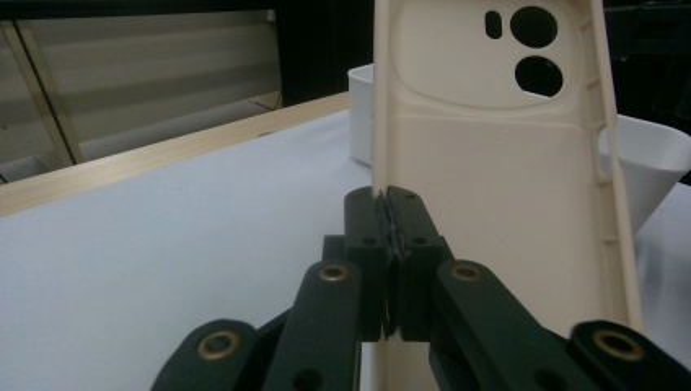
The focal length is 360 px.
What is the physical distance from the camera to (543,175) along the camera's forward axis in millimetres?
115

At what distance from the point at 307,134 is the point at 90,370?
0.320 metres

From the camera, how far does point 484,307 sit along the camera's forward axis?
0.051 meters

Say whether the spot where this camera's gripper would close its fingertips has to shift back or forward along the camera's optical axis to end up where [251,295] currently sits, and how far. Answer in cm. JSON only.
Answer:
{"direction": "forward", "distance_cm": 12.3}

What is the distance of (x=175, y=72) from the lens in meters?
1.402

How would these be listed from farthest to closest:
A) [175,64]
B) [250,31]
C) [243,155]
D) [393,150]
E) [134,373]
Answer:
1. [250,31]
2. [175,64]
3. [243,155]
4. [134,373]
5. [393,150]

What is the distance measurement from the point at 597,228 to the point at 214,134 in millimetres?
454

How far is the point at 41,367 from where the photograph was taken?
0.617 ft

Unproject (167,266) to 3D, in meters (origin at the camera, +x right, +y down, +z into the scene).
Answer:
(-0.128, 0.051, 0.252)

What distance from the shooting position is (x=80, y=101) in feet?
3.948

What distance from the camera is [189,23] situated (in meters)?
1.367

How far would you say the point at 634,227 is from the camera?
0.246m

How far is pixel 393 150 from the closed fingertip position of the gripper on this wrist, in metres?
0.024

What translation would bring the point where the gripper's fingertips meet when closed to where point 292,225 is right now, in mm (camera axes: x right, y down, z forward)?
(-55, 18, 187)

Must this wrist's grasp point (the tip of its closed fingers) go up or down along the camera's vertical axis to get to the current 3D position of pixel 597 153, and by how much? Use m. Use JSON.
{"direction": "up", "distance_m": 0.021}

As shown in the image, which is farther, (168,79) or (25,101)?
(168,79)

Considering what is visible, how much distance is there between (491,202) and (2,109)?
4.781 feet

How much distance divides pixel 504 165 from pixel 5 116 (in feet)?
4.806

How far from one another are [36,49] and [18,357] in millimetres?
1267

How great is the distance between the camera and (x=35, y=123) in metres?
1.131

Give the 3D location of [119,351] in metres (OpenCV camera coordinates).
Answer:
(-0.128, 0.088, 0.198)

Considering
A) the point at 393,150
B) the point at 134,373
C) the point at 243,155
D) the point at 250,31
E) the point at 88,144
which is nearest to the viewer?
the point at 393,150

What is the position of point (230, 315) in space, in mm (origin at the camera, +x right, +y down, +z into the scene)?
(-73, 75, 223)

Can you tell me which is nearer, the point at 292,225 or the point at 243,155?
the point at 292,225

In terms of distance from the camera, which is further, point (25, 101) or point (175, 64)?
point (175, 64)

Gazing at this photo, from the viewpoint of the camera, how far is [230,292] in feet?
0.778

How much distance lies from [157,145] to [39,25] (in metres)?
1.013
